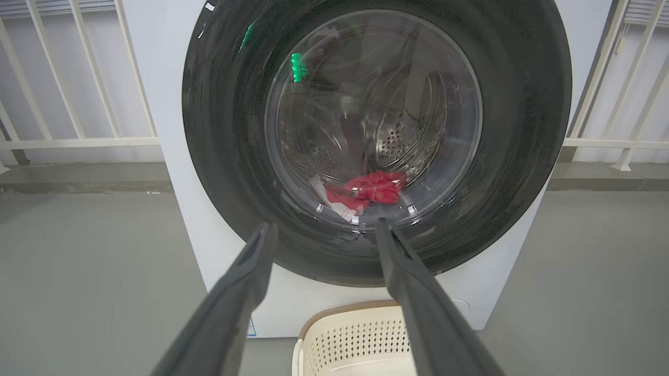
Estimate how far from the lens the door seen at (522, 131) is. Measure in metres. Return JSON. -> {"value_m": 0.307}
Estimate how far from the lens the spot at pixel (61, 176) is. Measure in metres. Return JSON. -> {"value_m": 1.068}
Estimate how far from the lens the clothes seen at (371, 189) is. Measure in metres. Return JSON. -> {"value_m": 0.450}
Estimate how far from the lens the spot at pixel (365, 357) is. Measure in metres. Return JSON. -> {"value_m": 0.503}
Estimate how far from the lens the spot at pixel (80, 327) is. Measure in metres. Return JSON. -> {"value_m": 0.557}
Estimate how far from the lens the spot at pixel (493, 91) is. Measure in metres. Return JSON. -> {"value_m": 0.299}
